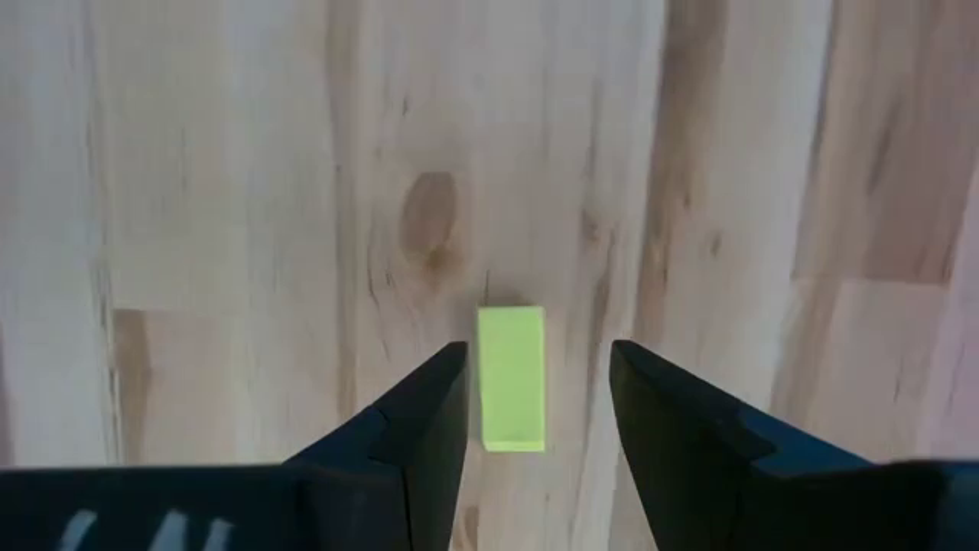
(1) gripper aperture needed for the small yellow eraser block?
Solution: 0.8 in.
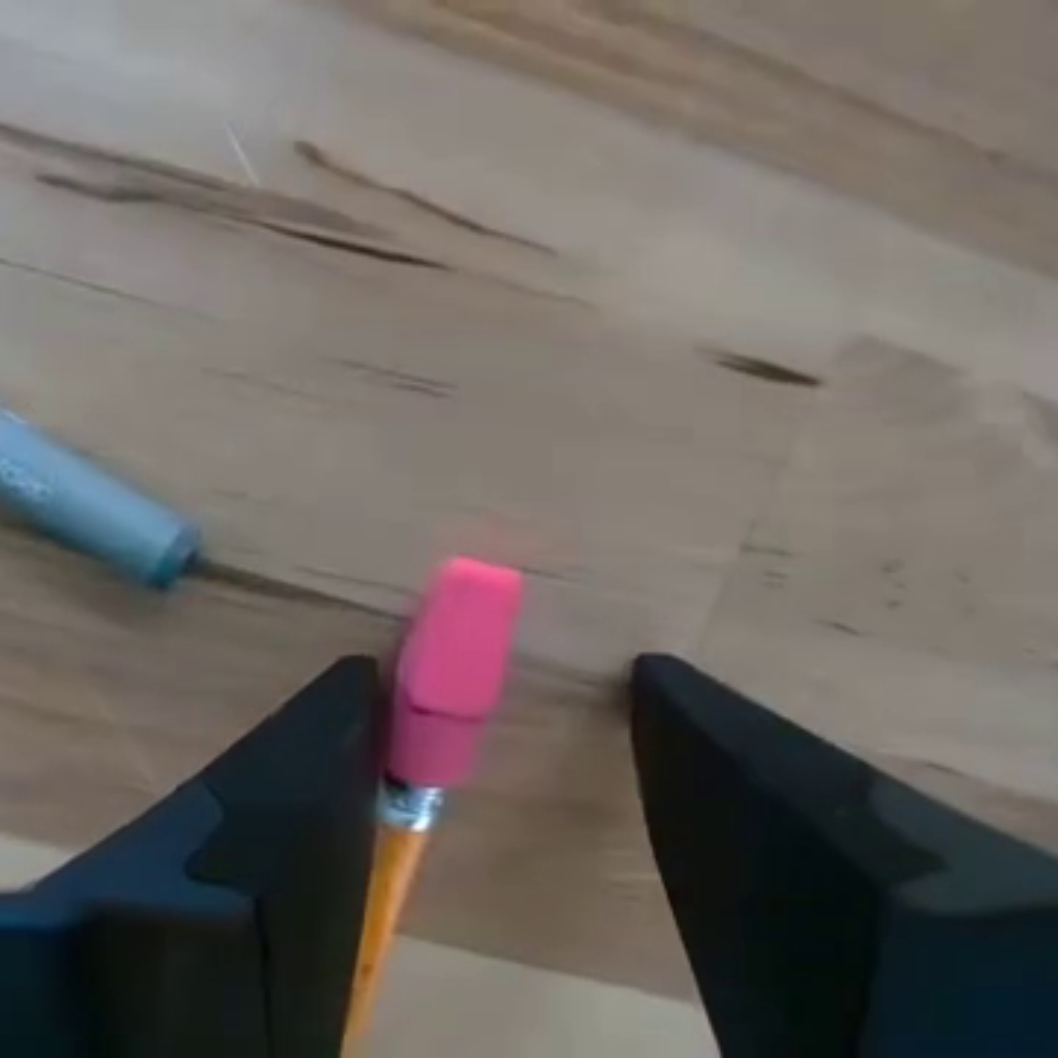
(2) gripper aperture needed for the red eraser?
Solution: 0.5 in.
